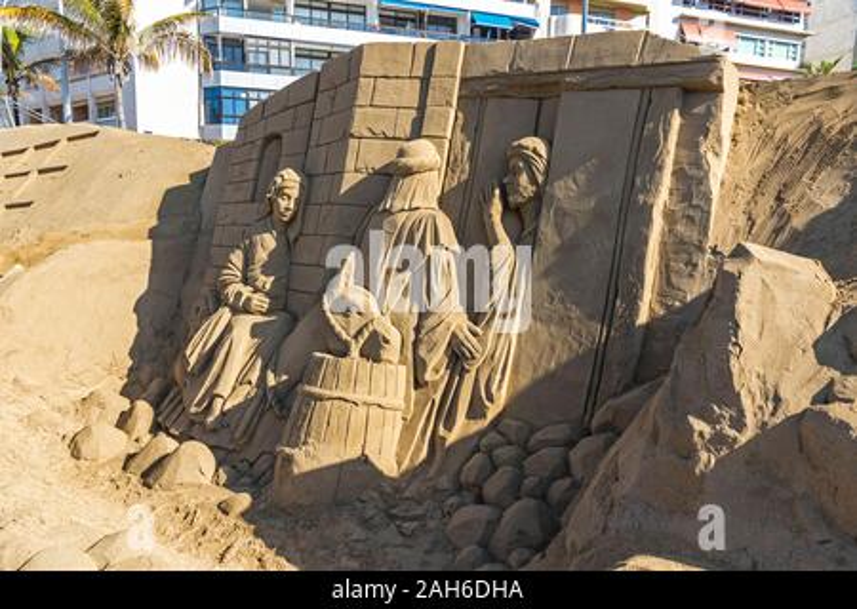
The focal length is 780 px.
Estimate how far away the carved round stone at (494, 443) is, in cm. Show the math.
Endpoints: (479, 450), (504, 437)
Physical size ≈ 16.7 cm
Size in pixels = √((504 − 479)² + (450 − 437)²) = 28 px
Depth = focal length × physical size / size in pixels = 780 × 16.7 / 28 = 465.2 cm
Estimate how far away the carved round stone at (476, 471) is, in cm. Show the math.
Endpoints: (489, 455), (463, 487)
Physical size ≈ 24.0 cm
Size in pixels = √((489 − 463)² + (487 − 455)²) = 41 px
Depth = focal length × physical size / size in pixels = 780 × 24.0 / 41 = 456.6 cm
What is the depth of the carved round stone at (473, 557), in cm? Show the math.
Endpoints: (453, 560), (489, 559)
Physical size ≈ 18.6 cm
Size in pixels = √((489 − 453)² + (560 − 559)²) = 36 px
Depth = focal length × physical size / size in pixels = 780 × 18.6 / 36 = 403.0 cm
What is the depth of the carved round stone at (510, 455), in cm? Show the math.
Endpoints: (491, 457), (525, 453)
Physical size ≈ 19.4 cm
Size in pixels = √((525 − 491)² + (457 − 453)²) = 34 px
Depth = focal length × physical size / size in pixels = 780 × 19.4 / 34 = 445.1 cm
